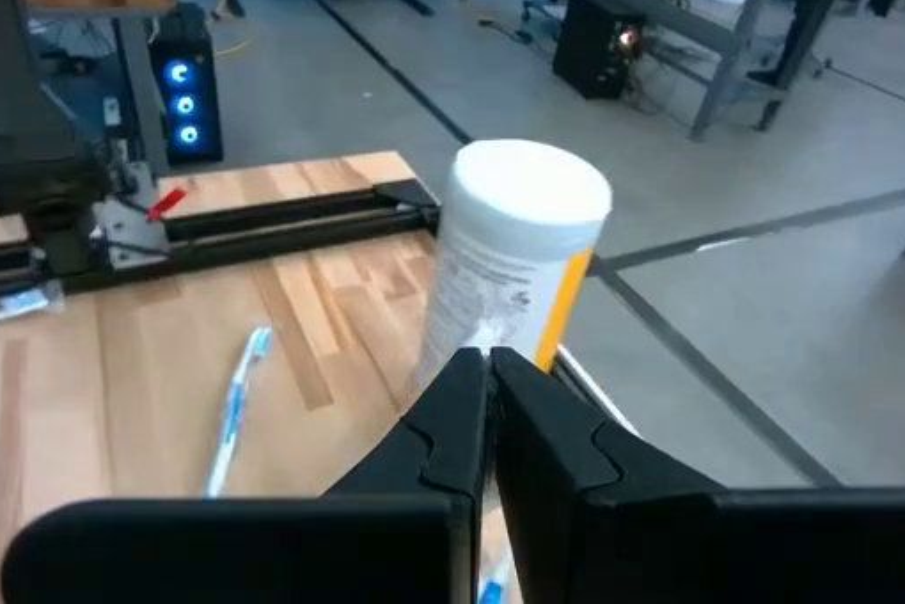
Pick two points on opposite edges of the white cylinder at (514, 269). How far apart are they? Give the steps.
Physical size ≈ 9.5 cm
Endpoints: (437, 258), (581, 280)
Size in the image = √((581 − 437)² + (280 − 258)²) = 146 px
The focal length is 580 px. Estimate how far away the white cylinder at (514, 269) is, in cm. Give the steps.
Distance from the camera = focal length × physical size / size in the image = 580 × 9.5 / 146 = 37.7 cm
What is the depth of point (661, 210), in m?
2.491
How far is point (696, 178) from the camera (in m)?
2.773
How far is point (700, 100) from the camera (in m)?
3.362
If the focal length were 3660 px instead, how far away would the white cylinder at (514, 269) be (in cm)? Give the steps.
Distance from the camera = focal length × physical size / size in the image = 3660 × 9.5 / 146 = 238.2 cm
